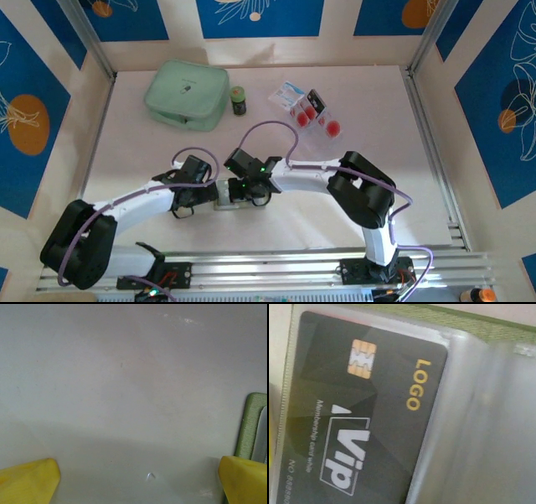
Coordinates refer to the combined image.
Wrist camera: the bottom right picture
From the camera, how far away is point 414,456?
0.09 metres

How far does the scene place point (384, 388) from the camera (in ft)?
0.29

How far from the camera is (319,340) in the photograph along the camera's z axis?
0.10m

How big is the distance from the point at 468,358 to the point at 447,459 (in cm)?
3.3

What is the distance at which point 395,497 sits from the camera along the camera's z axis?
0.09m

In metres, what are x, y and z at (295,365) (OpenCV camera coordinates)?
(-0.038, -0.013, 0.101)

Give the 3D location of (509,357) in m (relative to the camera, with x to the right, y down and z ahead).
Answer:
(0.031, -0.013, 0.085)

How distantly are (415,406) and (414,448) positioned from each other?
0.042ft

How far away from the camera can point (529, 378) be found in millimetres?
84

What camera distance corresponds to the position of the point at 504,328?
0.09m

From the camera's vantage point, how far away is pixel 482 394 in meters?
0.09

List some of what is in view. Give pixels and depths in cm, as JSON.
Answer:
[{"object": "card holder", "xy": [505, 437], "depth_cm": 8.8}, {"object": "black card", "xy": [360, 437], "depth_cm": 9.4}]

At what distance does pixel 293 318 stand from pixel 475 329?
6.5cm

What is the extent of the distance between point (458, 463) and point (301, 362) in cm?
6.5

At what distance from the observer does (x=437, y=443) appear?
0.274 ft
